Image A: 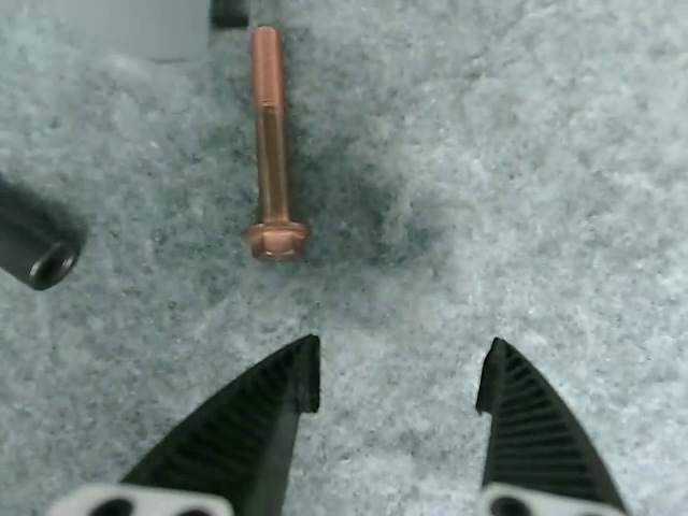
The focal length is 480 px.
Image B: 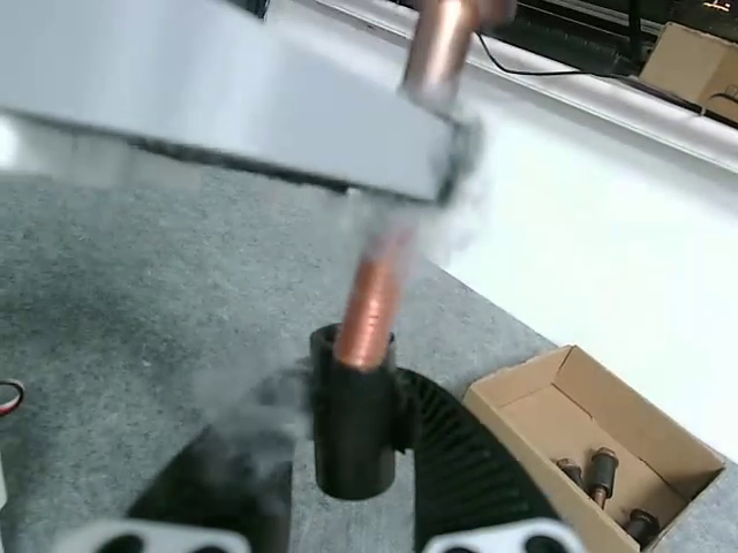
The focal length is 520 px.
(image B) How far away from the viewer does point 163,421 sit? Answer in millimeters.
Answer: Around 356 mm.
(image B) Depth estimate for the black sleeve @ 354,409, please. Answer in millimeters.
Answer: Its depth is about 104 mm.
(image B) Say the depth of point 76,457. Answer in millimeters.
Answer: 318 mm or so.
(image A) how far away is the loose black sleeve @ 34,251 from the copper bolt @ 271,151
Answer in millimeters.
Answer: That's roughly 70 mm.
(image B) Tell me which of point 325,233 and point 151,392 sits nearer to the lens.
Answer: Point 151,392 is in front.
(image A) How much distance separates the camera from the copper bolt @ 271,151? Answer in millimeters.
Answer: I'd say 147 mm.
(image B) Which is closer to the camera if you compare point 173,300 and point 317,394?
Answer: Point 317,394, it seems.
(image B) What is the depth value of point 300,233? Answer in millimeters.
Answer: Looks like 633 mm.
